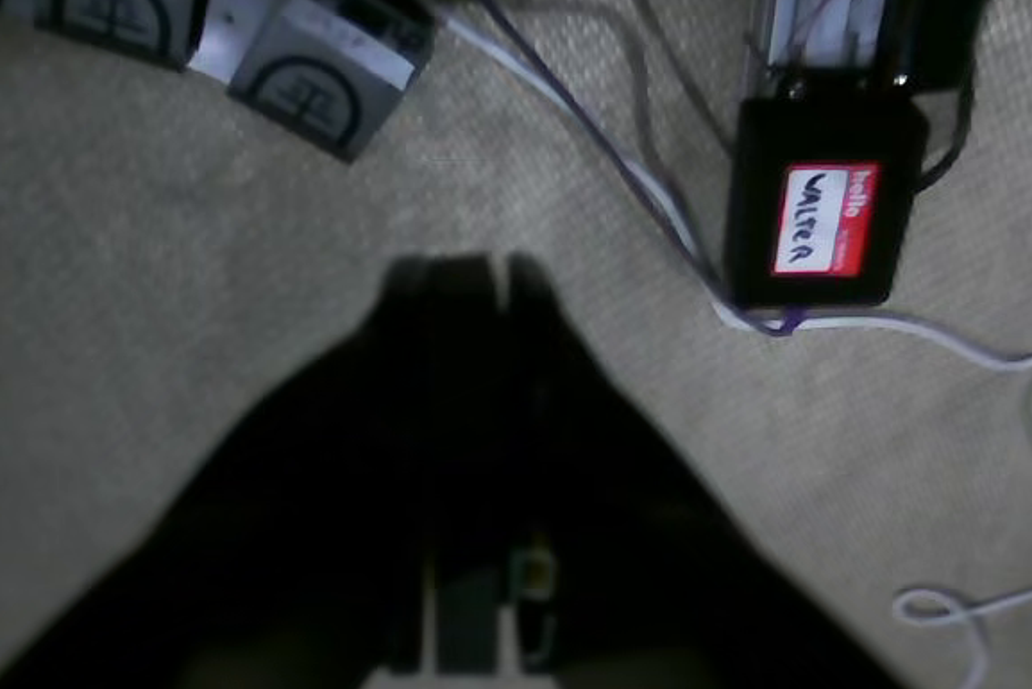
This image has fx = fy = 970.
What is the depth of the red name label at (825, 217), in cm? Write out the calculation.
Physical size ≈ 7.3 cm
Edge pixels: (815, 279), (834, 164)
Size in the image = √((834 − 815)² + (279 − 164)²) = 117 px
Depth = focal length × physical size / size in the image = 970 × 7.3 / 117 = 60.5 cm
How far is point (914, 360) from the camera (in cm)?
76.3
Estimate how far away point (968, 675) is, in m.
1.019
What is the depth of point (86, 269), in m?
0.736
